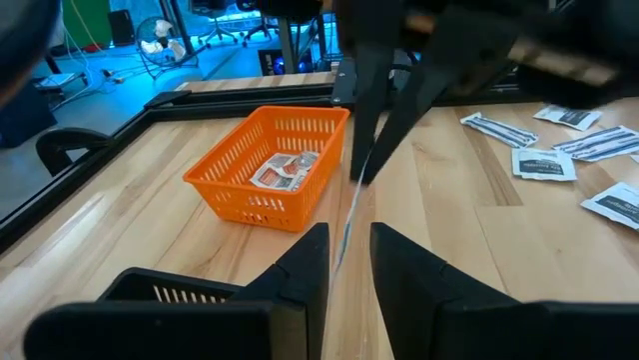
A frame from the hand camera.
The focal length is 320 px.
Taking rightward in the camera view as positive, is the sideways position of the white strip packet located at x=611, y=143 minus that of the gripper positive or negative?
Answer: positive
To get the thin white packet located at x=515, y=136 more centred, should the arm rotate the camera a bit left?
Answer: no
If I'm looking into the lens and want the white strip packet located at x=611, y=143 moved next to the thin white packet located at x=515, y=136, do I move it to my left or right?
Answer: right
